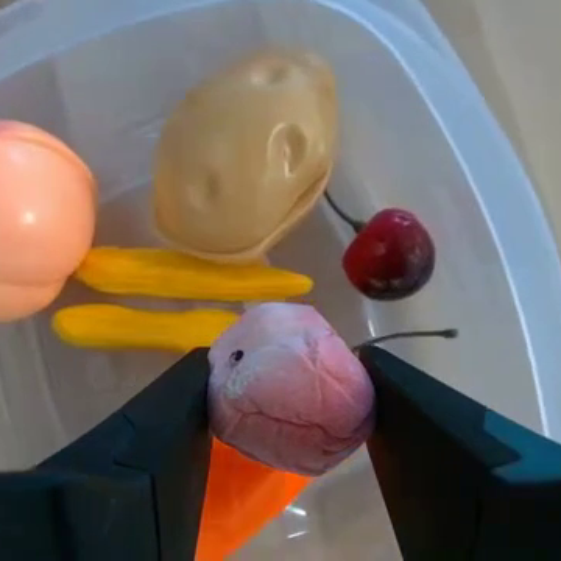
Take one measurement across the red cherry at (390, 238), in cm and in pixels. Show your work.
True size ≈ 2.0 cm
Endpoints: (346, 249), (426, 230)
Size in pixels = √((426 - 346)² + (249 - 230)²) = 82 px
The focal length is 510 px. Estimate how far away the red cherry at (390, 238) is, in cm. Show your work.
Depth = focal length · true size / size in pixels = 510 · 2.0 / 82 = 12.4 cm
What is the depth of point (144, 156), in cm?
15.4
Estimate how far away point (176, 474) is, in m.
0.069
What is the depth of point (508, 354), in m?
0.133
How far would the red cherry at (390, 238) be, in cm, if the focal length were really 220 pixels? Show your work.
Depth = focal length · true size / size in pixels = 220 · 2.0 / 82 = 5.4 cm
